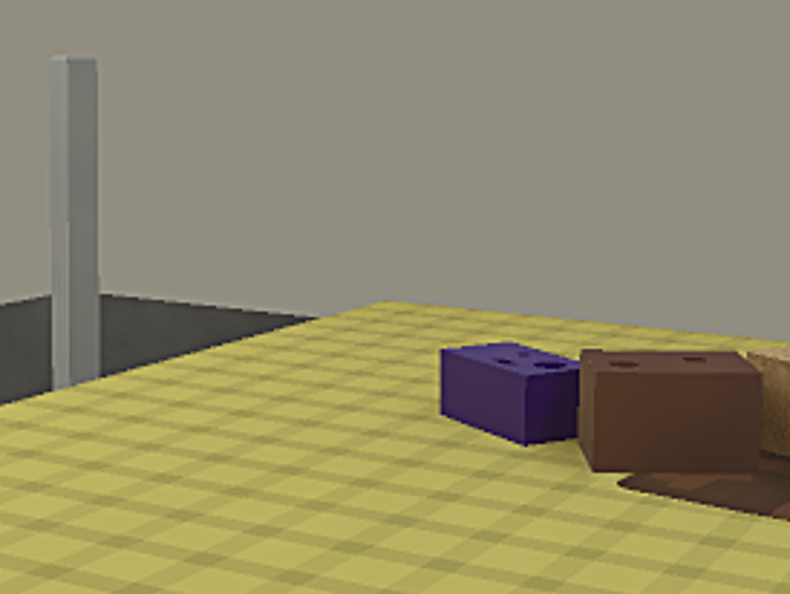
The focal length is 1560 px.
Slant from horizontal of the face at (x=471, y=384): 90 deg
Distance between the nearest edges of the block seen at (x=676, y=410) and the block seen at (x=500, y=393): 1.1 centimetres
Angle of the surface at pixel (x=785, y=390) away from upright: 0 deg
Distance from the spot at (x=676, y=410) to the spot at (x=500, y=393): 11.3 centimetres
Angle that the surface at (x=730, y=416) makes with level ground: 90 deg
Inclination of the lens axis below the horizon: 9 deg
